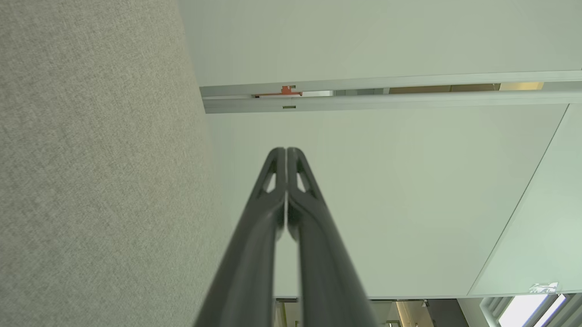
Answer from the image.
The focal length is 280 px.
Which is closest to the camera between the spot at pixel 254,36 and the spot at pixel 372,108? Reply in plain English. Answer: In this photo, of the spot at pixel 254,36 and the spot at pixel 372,108, the one closer to the camera is the spot at pixel 254,36.
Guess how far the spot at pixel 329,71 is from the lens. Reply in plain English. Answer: The depth of the spot at pixel 329,71 is 27.1 inches.
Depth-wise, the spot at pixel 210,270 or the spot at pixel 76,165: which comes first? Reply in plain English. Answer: Looking at the spot at pixel 210,270 and the spot at pixel 76,165, what sits nearer the lens is the spot at pixel 76,165.
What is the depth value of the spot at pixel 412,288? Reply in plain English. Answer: The photo places the spot at pixel 412,288 at a depth of 46.5 inches.
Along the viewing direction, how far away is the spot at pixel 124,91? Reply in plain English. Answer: Judging by eye, the spot at pixel 124,91 is 8.3 inches from the camera.
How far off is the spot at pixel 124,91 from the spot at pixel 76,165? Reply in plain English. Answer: Straight-line distance, the spot at pixel 76,165 to the spot at pixel 124,91: 2.9 inches.
